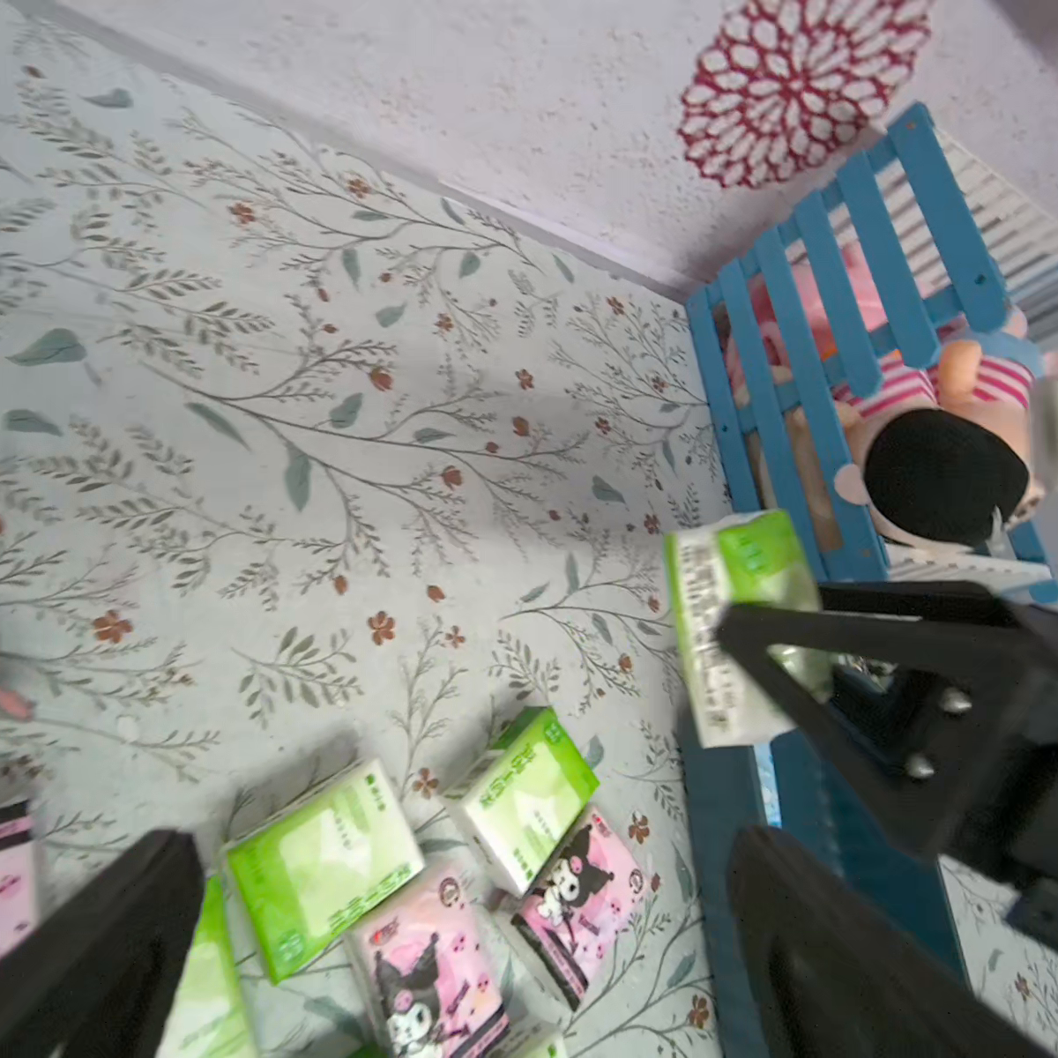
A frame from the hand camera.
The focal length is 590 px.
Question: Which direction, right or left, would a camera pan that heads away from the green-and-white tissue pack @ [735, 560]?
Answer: Left

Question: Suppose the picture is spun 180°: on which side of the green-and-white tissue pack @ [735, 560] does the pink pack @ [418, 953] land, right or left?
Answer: Right

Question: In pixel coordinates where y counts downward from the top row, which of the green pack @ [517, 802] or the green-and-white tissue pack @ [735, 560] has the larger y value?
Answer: The green pack

